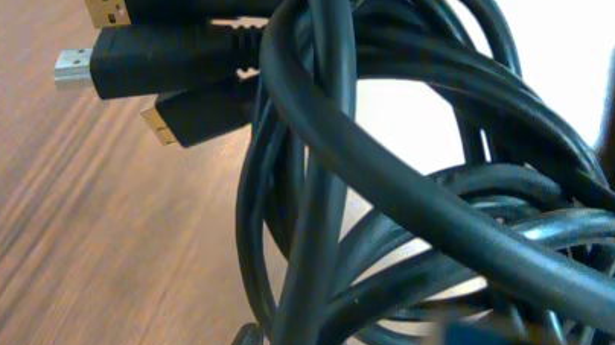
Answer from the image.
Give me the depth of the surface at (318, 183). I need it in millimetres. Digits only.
72
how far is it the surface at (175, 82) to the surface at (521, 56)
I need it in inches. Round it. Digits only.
13
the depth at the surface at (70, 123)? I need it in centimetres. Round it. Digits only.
30
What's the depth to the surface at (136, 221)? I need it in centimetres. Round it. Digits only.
29
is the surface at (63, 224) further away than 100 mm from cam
yep
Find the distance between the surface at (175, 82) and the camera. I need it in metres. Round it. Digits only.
0.11
